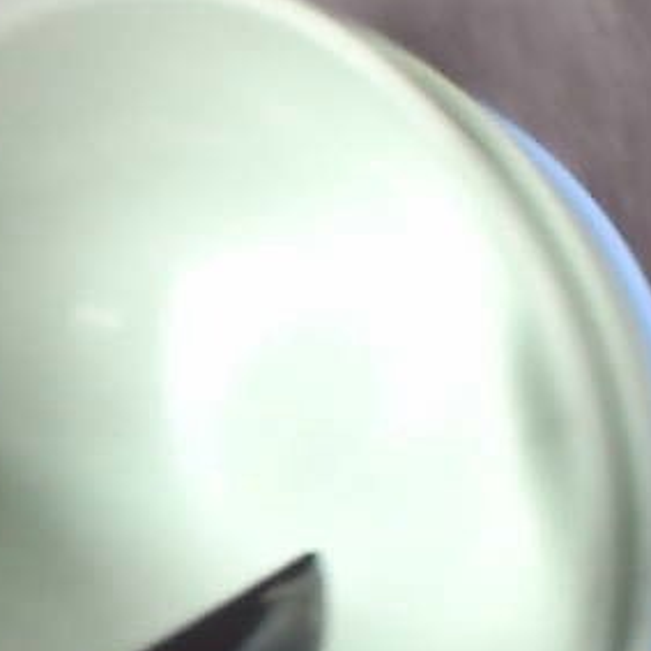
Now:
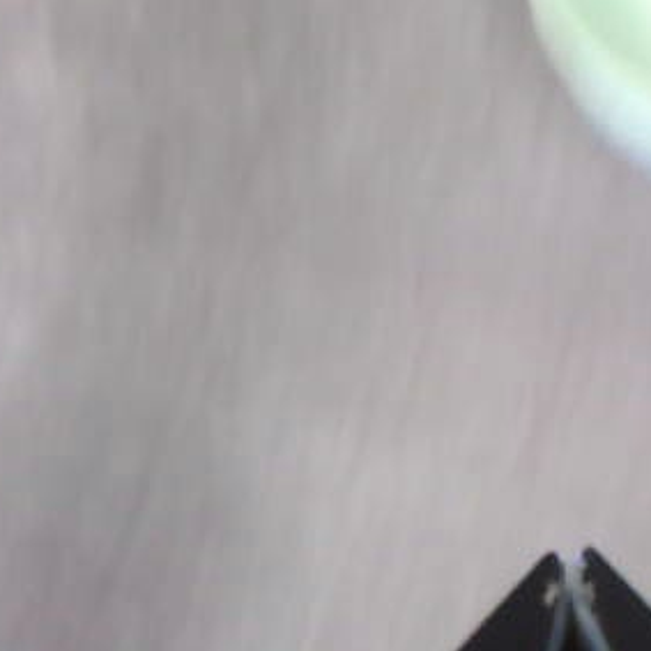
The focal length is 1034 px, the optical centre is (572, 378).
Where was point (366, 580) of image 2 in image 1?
out of view
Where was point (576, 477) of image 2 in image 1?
out of view
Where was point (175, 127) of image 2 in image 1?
out of view
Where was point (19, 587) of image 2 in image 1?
out of view
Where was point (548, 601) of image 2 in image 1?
on the gripper
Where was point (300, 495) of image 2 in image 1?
out of view
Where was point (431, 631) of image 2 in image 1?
out of view
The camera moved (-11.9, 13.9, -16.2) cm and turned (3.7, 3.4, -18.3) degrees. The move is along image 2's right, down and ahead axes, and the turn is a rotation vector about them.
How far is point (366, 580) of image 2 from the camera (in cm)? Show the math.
In image 1: out of view, so can't triangulate
Depth by eye ~ 37.5 cm
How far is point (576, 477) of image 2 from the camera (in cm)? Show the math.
In image 1: out of view, so can't triangulate
Depth by eye ~ 36.2 cm
